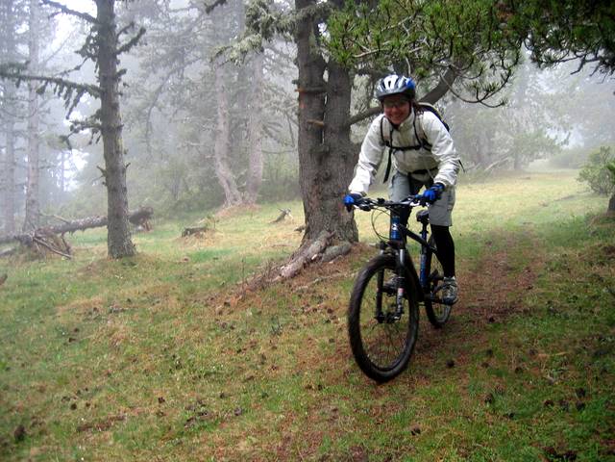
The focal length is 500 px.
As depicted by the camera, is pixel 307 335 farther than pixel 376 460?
Yes

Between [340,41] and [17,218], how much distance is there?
113ft

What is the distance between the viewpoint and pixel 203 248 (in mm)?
16016

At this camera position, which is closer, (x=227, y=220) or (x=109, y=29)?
(x=109, y=29)

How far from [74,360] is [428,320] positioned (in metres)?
4.86

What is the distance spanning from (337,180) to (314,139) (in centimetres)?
95

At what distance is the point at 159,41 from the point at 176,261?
1793 cm

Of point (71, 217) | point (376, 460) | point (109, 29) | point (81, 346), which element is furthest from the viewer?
point (71, 217)

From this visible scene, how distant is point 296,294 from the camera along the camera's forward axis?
322 inches

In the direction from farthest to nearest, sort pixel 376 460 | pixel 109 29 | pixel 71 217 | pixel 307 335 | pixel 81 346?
pixel 71 217
pixel 109 29
pixel 81 346
pixel 307 335
pixel 376 460

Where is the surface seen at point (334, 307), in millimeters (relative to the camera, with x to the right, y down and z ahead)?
(397, 1106, 7273)

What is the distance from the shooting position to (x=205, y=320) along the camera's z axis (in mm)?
7773

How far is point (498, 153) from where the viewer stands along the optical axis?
36281 millimetres

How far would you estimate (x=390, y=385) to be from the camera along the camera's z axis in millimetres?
4535

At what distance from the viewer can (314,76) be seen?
32.3 ft

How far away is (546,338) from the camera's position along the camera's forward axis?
5.10 m

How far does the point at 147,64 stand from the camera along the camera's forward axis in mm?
27484

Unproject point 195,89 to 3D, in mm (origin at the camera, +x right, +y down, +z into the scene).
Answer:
(-6307, -7985, 28297)

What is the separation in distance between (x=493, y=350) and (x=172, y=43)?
26531 mm

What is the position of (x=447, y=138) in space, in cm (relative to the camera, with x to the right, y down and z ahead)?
(131, -87, 469)

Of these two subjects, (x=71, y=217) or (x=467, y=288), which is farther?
(x=71, y=217)

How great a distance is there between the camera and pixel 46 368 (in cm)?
686

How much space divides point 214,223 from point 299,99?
1120cm
